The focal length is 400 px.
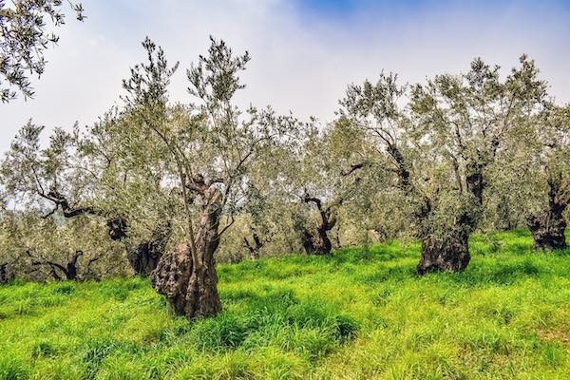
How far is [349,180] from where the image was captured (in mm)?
27953

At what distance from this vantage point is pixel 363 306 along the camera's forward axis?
14375 mm

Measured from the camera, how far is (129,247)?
28359 millimetres

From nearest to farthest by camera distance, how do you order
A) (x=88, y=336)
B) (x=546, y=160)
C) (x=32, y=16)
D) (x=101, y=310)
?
(x=32, y=16) → (x=88, y=336) → (x=101, y=310) → (x=546, y=160)

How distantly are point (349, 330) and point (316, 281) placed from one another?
8.86m

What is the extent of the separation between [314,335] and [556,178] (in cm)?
2133

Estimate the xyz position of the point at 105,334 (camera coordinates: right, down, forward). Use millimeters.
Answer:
(-6011, 4863, 13328)

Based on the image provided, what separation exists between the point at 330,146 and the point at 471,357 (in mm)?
20211

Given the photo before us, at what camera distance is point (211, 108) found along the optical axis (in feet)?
49.6

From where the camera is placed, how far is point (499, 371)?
8703mm

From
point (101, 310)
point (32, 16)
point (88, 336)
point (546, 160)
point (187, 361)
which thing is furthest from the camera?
point (546, 160)

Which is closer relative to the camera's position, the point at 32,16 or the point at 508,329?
the point at 32,16

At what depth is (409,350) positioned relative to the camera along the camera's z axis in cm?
972

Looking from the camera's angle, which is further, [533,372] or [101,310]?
[101,310]

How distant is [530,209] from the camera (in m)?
24.4

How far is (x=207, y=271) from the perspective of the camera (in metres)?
15.2

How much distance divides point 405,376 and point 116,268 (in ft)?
131

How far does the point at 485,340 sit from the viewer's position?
33.3ft

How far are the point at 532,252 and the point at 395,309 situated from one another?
51.3ft

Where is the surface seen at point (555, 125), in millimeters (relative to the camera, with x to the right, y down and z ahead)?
(16230, -3851, 23844)

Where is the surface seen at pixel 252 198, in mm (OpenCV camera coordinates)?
(-1496, 369, 18125)

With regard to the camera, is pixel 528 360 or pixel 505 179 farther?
pixel 505 179

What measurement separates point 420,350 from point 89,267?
1636 inches
